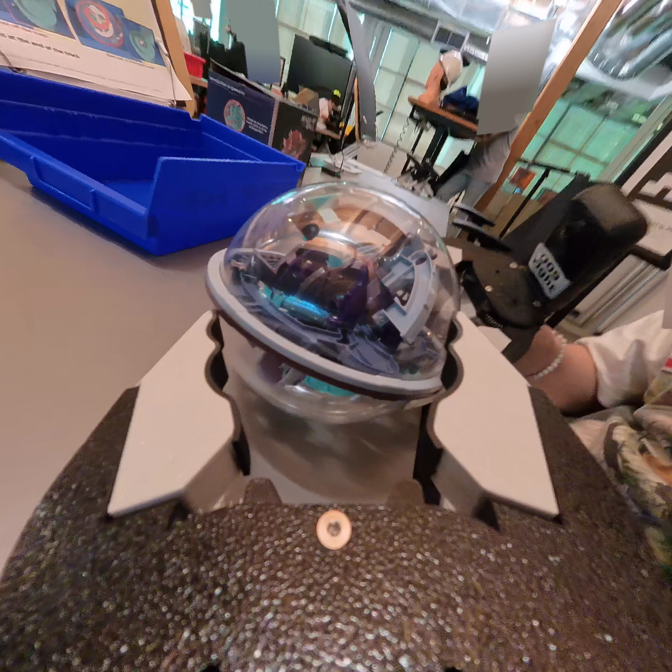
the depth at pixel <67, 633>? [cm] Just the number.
4.1
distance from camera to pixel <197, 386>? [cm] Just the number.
8.5
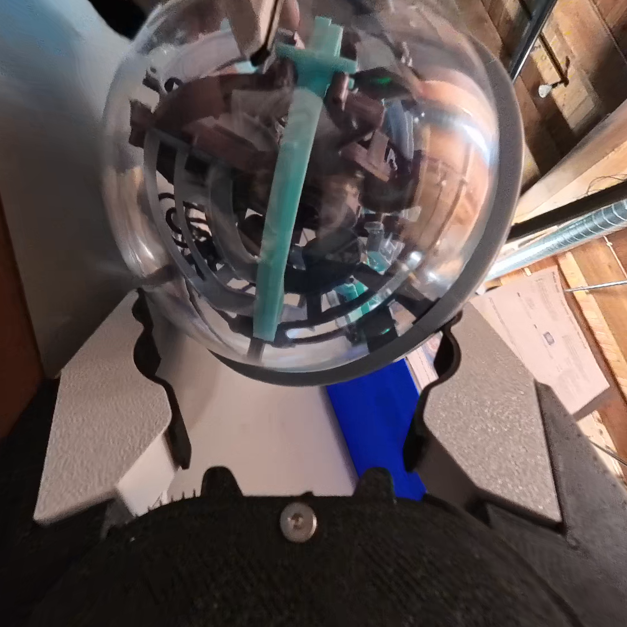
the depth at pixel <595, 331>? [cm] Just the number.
477.9
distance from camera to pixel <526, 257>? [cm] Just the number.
408.6
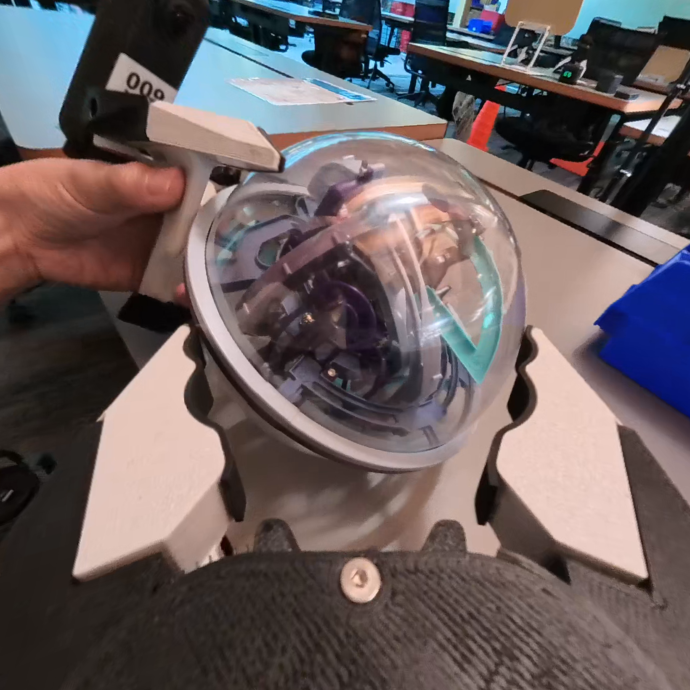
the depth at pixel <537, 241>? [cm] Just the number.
44.4
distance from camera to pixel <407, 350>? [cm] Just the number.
11.5
